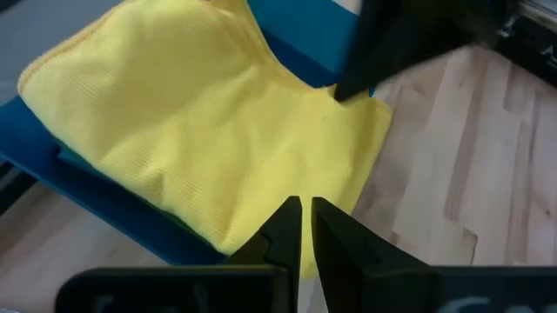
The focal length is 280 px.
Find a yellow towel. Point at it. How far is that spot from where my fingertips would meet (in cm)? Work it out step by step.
Where the fingertips would meet: pixel (307, 208), depth ≈ 11.0 cm
Yellow towel: pixel (165, 94), depth ≈ 17.9 cm
Forward = object depth - fingertip depth = 17.9 - 11.0 = 6.9 cm
Right of the fingertips ≈ -8.3 cm
Down from the fingertips ≈ -6.0 cm
Total distance = sqrt(forward^2 + right^2 + down^2) = sqrt(6.9^2 + (-8.3)^2 + (-6.0)^2) = 12.3 cm
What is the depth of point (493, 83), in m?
0.370
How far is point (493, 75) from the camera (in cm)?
37.6
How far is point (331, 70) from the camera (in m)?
0.301
